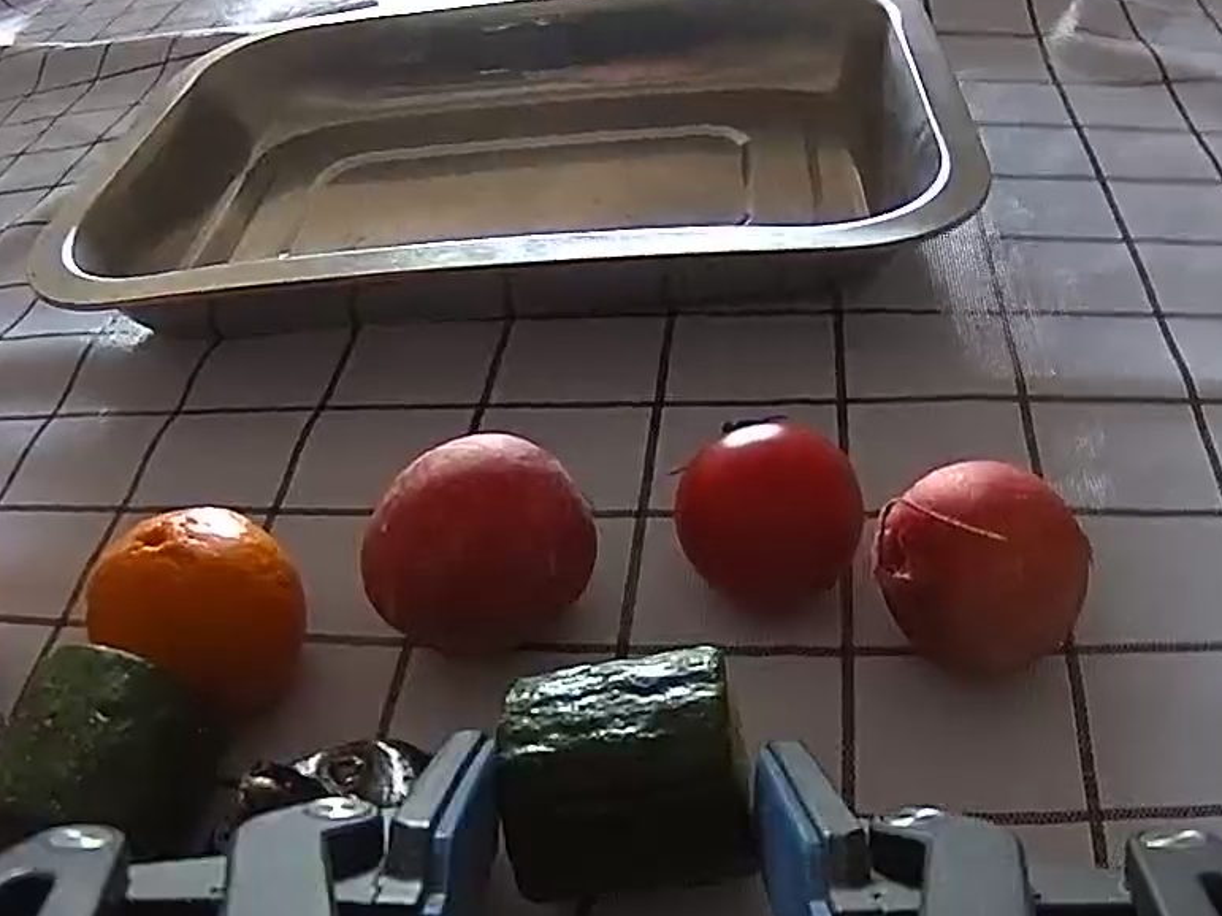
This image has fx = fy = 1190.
Input: Do you know how wide the tomato at x=769, y=496 is? Answer in a sentence.
Output: I'd estimate 3.3 cm.
Input: What depth does the camera see the dark green cucumber chunk at x=620, y=753 at? Answer in a sentence.
Output: It's 15.8 cm away.
Input: Tell me: the steel tray or the tomato at x=769, y=496, which is nearer the camera? Answer in a sentence.
Output: The nearer one is the tomato.
